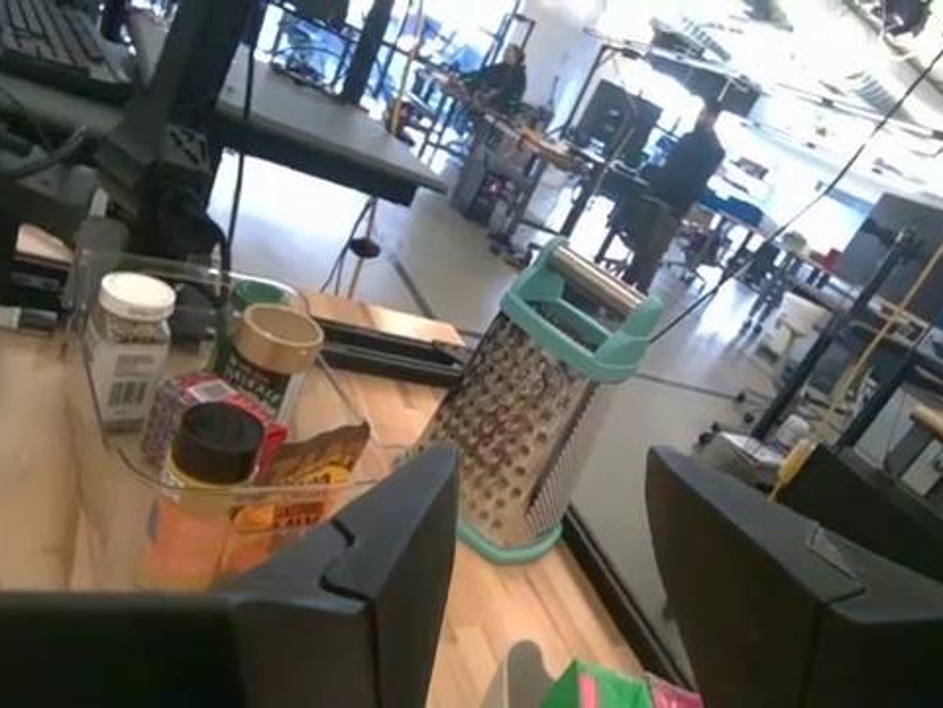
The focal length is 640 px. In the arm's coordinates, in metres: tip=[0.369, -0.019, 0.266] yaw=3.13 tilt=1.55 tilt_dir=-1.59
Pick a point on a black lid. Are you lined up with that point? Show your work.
Black lid: at (221, 435)
Spot straight below the gripper: below the picture
Error right in the picture ≈ -0.102 m
Error up in the picture ≈ 0.201 m
Picture right, in the arm's axes = (cos(yaw), sin(yaw)) = (cos(3.13), sin(3.13)) = (-1.000, 0.012)
Picture up, in the arm's axes = (-sin(yaw), cos(yaw)) = (-0.012, -1.000)
Move = error right × picture right + error up × picture up = -0.102 × (-1.000, 0.012) + 0.201 × (-0.012, -1.000) = (0.100, -0.202) m
New position = tip + move = (0.369, -0.019) + (0.100, -0.202) = (0.469, -0.221) m
Distance to move = √(0.100² + (-0.202)²) = 0.225 m
Lined up (within 0.02 m)? 0.225 ≥ 0.02, so no
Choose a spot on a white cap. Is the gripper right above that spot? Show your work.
White cap: at (138, 297)
Spot straight below the gripper: below the picture
Error right in the picture ≈ -0.206 m
Error up in the picture ≈ 0.309 m
Picture right, in the arm's axes = (cos(yaw), sin(yaw)) = (cos(3.13), sin(3.13)) = (-1.000, 0.012)
Picture up, in the arm's axes = (-sin(yaw), cos(yaw)) = (-0.012, -1.000)
Move = error right × picture right + error up × picture up = -0.206 × (-1.000, 0.012) + 0.309 × (-0.012, -1.000) = (0.202, -0.311) m
New position = tip + move = (0.369, -0.019) + (0.202, -0.311) = (0.571, -0.330) m
Distance to move = √(0.202² + (-0.311)²) = 0.371 m
Lined up (within 0.02 m)? 0.371 ≥ 0.02, so no
